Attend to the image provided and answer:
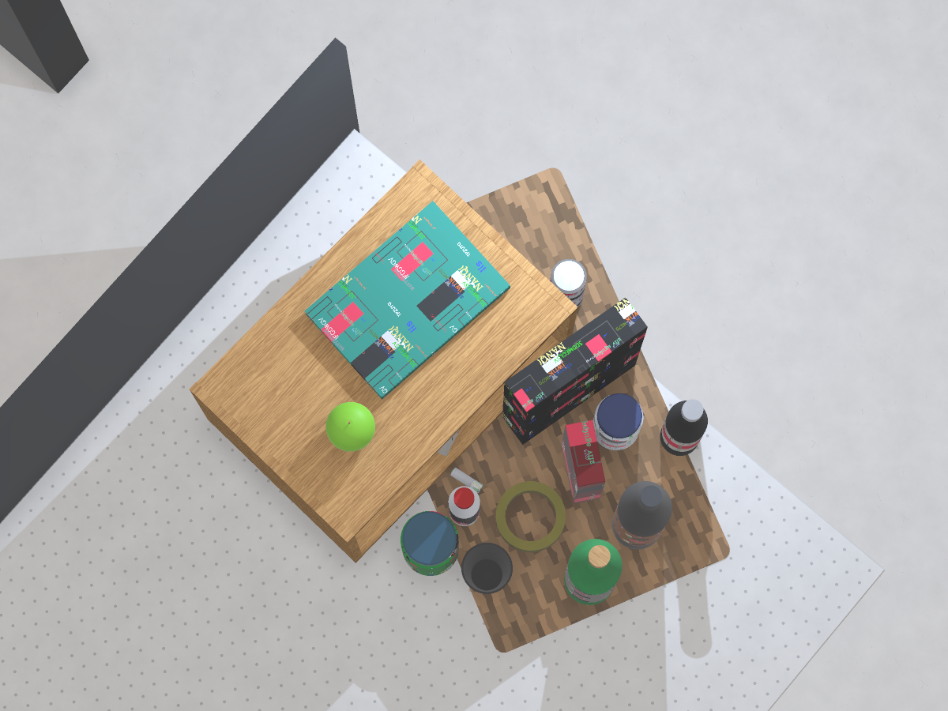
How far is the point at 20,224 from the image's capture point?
14.985 feet

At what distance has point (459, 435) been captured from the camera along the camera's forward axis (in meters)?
3.773

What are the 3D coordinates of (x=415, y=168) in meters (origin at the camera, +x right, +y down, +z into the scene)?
(-0.083, -0.268, 3.607)

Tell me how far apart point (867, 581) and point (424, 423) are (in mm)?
729

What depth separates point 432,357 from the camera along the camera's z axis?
139.91 inches

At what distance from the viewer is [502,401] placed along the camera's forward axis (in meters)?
3.784

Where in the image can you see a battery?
(466, 479)

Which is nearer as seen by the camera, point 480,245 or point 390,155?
point 480,245

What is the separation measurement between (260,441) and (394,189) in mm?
411

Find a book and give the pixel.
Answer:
(407, 299)

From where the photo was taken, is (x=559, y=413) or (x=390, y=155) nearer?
(x=559, y=413)

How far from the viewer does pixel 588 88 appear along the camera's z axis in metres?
4.618

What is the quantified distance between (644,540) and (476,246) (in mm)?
493

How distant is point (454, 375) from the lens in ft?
11.643

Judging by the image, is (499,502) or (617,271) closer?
(499,502)

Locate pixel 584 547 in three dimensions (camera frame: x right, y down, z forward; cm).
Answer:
(15.6, 27.1, 354.3)

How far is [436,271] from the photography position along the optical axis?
356.0 cm

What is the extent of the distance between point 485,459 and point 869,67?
129.9 cm

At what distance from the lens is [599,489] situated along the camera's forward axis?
144.33 inches
